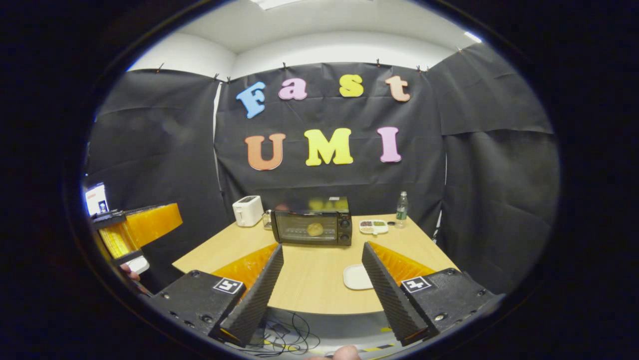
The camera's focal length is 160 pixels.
Depth to the spot at pixel <205, 206>, please. In inches, please. Answer in a sentence.

From the viewpoint of this photo, the spot at pixel <205, 206> is 37.6 inches away.

Depth to the spot at pixel <289, 193>, please. In inches, please. Answer in a sentence.

From the viewpoint of this photo, the spot at pixel <289, 193> is 46.3 inches away.

Depth to the spot at pixel <289, 84>, please. In inches, please. Answer in a sentence.

From the viewpoint of this photo, the spot at pixel <289, 84> is 42.2 inches away.

Depth to the spot at pixel <399, 138>, please. In inches, please. Answer in a sentence.

From the viewpoint of this photo, the spot at pixel <399, 138> is 42.9 inches away.

Depth to the spot at pixel <344, 165>, please. In inches, please. Answer in a sentence.

From the viewpoint of this photo, the spot at pixel <344, 165> is 45.7 inches away.

Depth to the spot at pixel <197, 198>, please. In inches, please. Answer in a sentence.

From the viewpoint of this photo, the spot at pixel <197, 198> is 35.3 inches away.

distance the spot at pixel <289, 84> and the spot at pixel <219, 159>
In inches, please. Answer in a sentence.

In the real scene, the spot at pixel <289, 84> and the spot at pixel <219, 159> are separated by 35.4 inches, point to point.

How far is the spot at pixel <219, 159> from me, looking through this camera, in inches? Answer in a sentence.

Looking through the camera, the spot at pixel <219, 159> is about 42.0 inches away.

